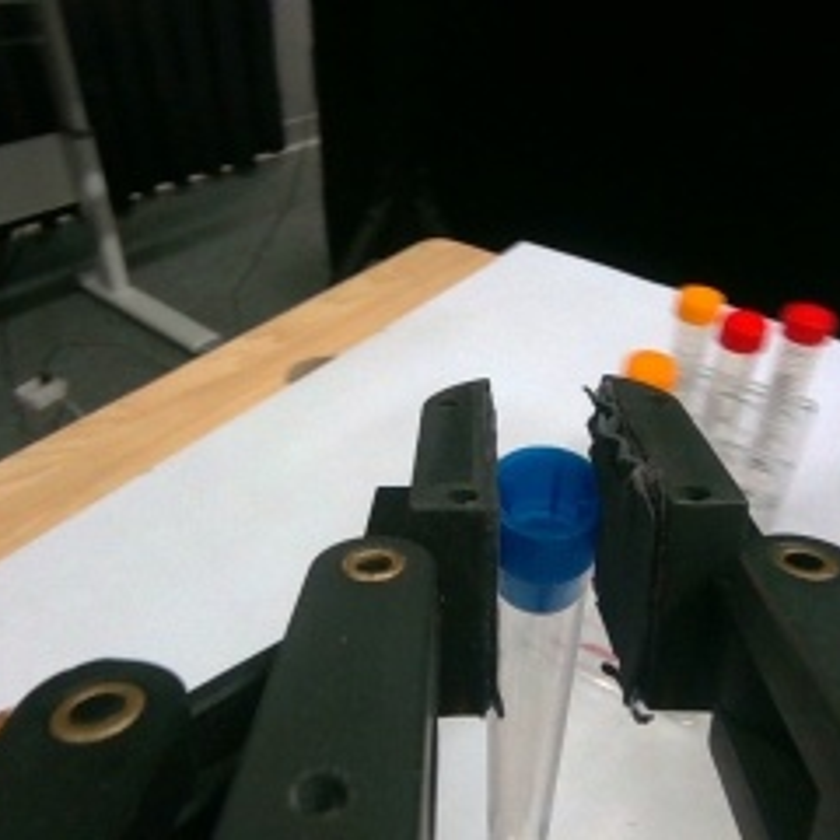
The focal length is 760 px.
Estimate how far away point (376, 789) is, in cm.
4.5
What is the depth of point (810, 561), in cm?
7.0
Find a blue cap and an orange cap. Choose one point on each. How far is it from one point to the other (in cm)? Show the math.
Blue cap: pixel (547, 477), depth ≈ 9.2 cm
Orange cap: pixel (649, 362), depth ≈ 30.6 cm
Gap in the image plane ≈ 6.9 cm
Depth gap = 30.6 − 9.2 = 21.4 cm
Total distance = √(gap in the image plane² + depth gap²) = √(6.9² + 21.4²) = 22.5 cm
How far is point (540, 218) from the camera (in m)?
1.297
